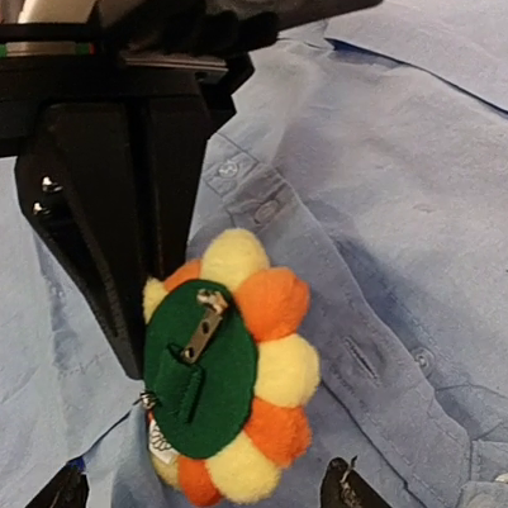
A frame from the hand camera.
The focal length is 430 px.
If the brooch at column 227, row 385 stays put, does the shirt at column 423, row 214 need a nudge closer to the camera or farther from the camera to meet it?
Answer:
closer
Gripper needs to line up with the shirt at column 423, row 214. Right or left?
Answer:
right
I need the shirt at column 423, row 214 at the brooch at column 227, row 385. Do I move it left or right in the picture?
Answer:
left
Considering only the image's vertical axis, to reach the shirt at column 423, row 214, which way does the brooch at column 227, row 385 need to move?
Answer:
up
